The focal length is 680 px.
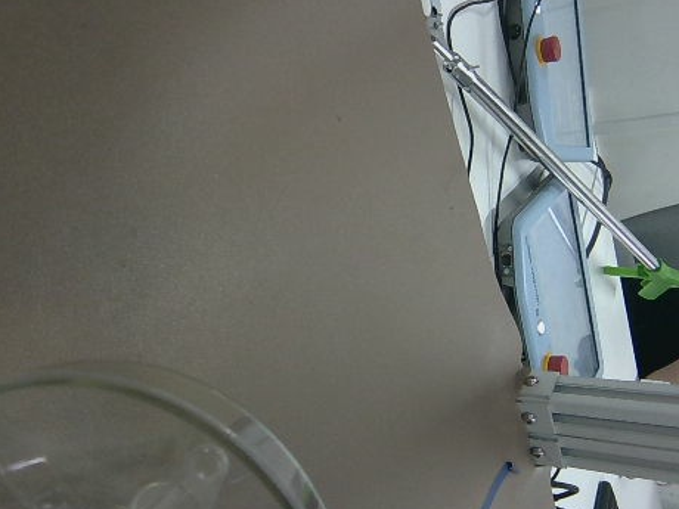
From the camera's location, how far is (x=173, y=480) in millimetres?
220

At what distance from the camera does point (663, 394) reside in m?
0.44

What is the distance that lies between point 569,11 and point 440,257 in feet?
2.08

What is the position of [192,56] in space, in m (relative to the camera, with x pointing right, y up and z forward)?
(-0.052, 0.070, 0.240)

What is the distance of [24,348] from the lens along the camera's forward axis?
0.18 metres

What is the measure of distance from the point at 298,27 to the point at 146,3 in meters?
0.09

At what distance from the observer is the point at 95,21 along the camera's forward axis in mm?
206

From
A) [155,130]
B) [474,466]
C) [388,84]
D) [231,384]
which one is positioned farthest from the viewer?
[474,466]

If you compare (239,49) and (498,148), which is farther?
(498,148)

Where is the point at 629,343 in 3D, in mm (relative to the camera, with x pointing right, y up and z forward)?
(497, -152, 1210)

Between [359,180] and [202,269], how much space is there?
4.44 inches

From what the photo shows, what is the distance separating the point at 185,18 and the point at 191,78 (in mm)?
21

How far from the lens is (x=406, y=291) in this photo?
0.36 meters

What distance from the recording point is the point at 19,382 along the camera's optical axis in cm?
17.8

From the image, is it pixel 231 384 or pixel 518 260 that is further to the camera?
pixel 518 260

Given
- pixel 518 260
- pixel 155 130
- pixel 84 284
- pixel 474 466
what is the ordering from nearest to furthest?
pixel 84 284 → pixel 155 130 → pixel 474 466 → pixel 518 260

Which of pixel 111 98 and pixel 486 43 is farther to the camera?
pixel 486 43

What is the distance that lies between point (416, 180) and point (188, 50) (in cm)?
17.1

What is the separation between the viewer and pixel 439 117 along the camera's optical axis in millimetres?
400

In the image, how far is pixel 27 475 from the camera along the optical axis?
181mm

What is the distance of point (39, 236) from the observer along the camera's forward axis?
189 mm

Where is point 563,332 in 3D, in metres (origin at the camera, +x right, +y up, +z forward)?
(0.261, -0.091, 0.820)

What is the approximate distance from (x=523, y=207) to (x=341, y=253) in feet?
1.59
